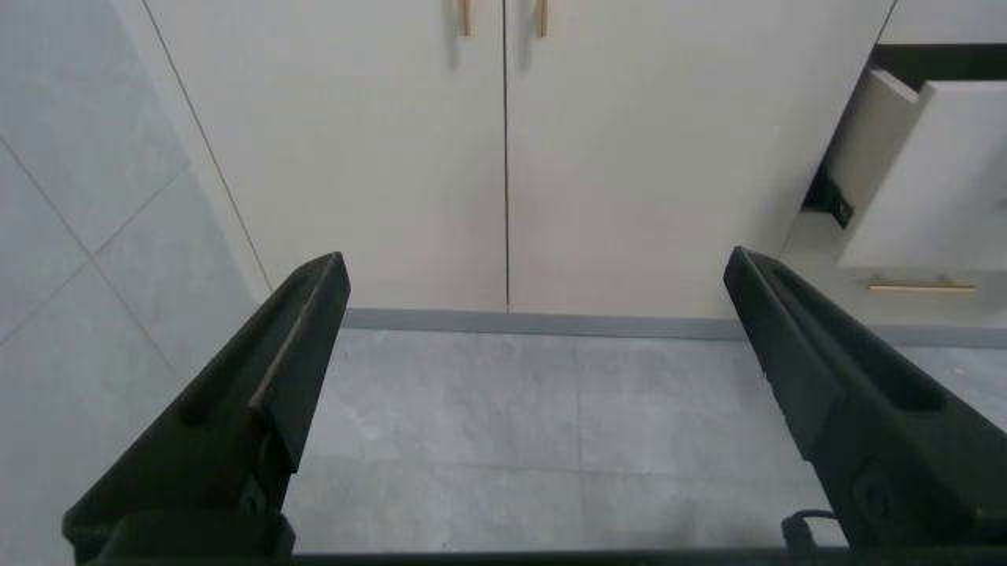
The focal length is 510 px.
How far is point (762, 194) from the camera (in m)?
0.692
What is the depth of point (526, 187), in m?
0.712
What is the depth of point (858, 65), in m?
0.568
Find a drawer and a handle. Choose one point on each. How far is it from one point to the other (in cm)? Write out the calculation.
Drawer: at (914, 164), depth ≈ 54.0 cm
Handle: at (543, 24), depth ≈ 54.1 cm
Offset in the image plane ≈ 42.7 cm
Depth offset = 54.1 - 54.0 = 0.1 cm
Distance = sqrt(offset in the image plane^2 + depth offset^2) = sqrt(42.7^2 + 0.1^2) = 42.7 cm
